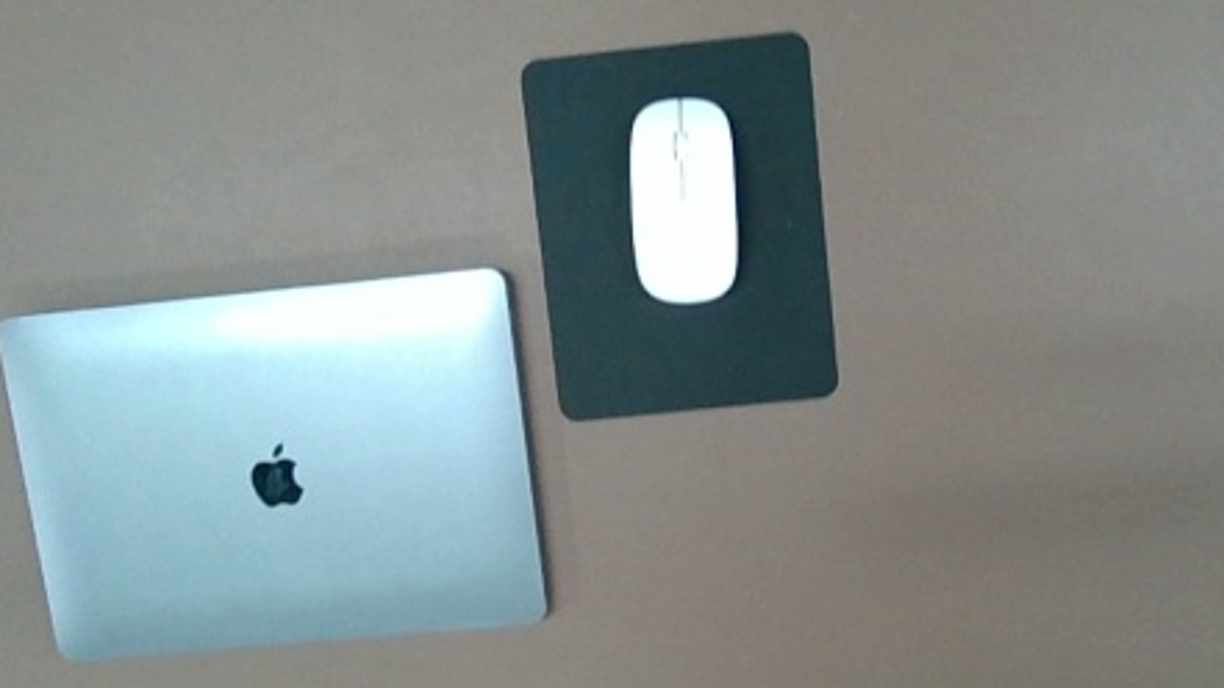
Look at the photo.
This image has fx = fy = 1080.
Input: When the laptop is dragged toward the photo's centre, which side of it trails, left or right?
A) left B) right
Output: A
Input: Suppose the length of the laptop minus the length of the mouse came out above zero. Must something have gone wrong?
A) yes B) no
Output: B
Input: If the laptop were pushed to the left in the image, would it end up nearer the photo's centre?
A) yes B) no
Output: B
Input: Compared with the laptop, is the mouse the object that calls for a wider grip from the robot hand?
A) yes B) no
Output: B
